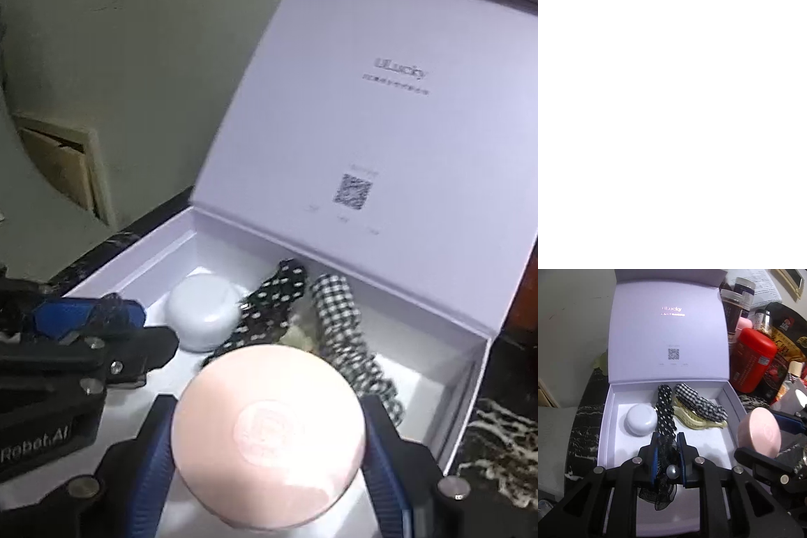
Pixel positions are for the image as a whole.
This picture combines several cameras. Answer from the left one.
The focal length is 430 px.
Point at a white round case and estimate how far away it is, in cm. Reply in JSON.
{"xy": [202, 311], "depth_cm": 25.7}
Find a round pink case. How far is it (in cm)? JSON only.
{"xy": [271, 438], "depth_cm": 9.9}
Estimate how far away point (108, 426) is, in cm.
23.5
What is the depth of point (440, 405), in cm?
24.6
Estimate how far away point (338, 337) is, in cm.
22.2
